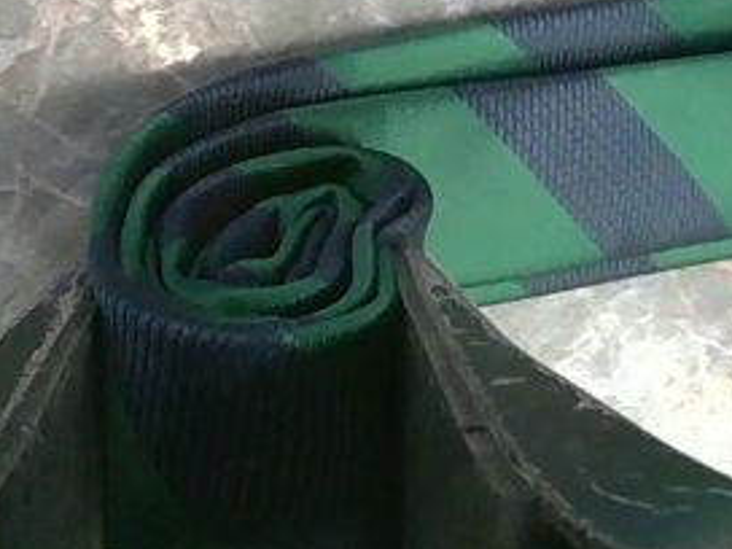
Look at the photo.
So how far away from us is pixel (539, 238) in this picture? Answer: The camera is 20.0 cm from pixel (539, 238).
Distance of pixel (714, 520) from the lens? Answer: It's about 7.3 cm away.
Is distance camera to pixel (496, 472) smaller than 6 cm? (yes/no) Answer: no
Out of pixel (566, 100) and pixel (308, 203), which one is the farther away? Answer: Pixel (566, 100) lies farther out.
